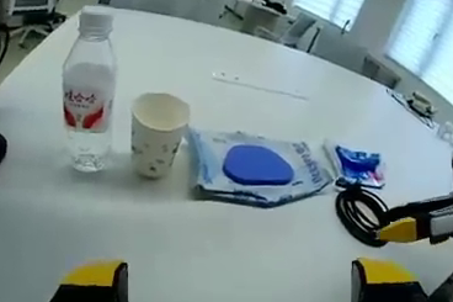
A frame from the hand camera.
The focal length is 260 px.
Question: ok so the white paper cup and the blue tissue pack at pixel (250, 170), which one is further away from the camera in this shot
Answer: blue tissue pack

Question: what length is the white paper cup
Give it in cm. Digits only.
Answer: 9.4

